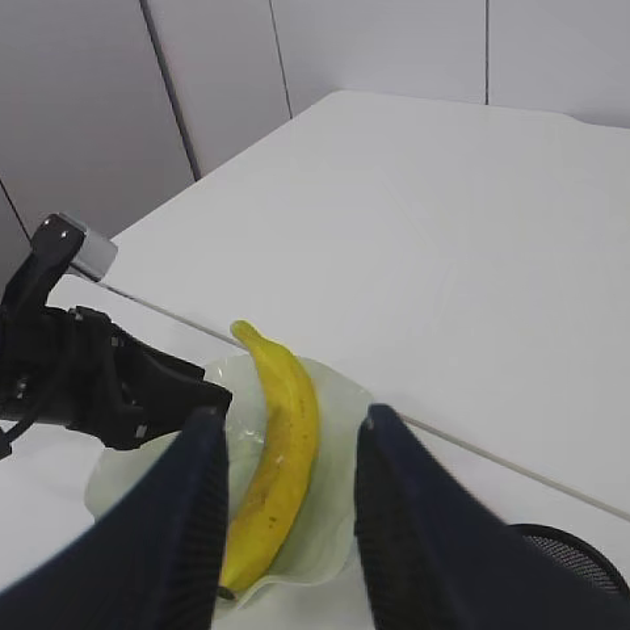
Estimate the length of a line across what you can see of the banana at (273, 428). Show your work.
True span ≈ 17.6 cm
Edge pixels: (268, 571), (277, 343)
Apparent span = √((277 − 268)² + (571 − 343)²) = 228 px
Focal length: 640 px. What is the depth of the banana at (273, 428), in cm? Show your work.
Depth = focal length × true span ÷ apparent span = 640 × 17.6 ÷ 228 = 49.4 cm
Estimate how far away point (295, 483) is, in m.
0.460
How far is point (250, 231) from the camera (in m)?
0.834
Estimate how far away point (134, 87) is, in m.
1.480
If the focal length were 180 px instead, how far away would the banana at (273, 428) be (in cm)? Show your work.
Depth = focal length × true span ÷ apparent span = 180 × 17.6 ÷ 228 = 13.9 cm
